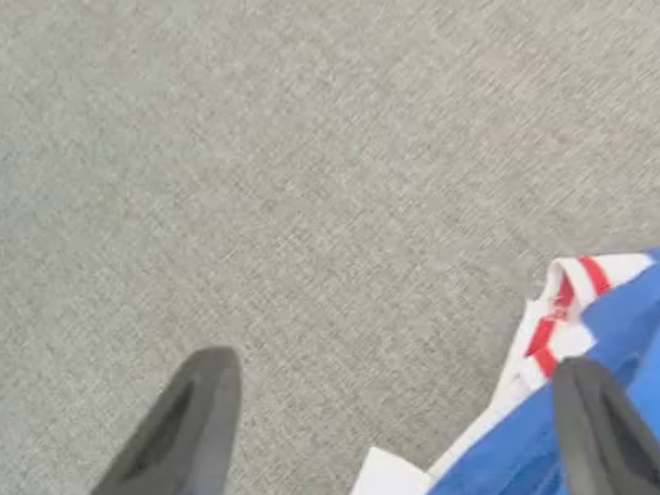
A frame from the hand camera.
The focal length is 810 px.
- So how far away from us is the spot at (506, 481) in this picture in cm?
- The camera depth at the spot at (506, 481) is 17.1 cm.
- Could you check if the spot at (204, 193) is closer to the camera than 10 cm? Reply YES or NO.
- NO
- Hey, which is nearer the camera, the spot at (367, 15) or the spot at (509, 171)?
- When the spot at (367, 15) and the spot at (509, 171) are compared by distance to the camera, the closer is the spot at (509, 171).
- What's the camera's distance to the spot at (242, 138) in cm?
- The image puts the spot at (242, 138) at a depth of 26.7 cm.
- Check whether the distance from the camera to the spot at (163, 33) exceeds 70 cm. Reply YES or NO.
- NO
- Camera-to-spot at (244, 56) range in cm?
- The distance between the lens and the spot at (244, 56) is 28.1 cm.
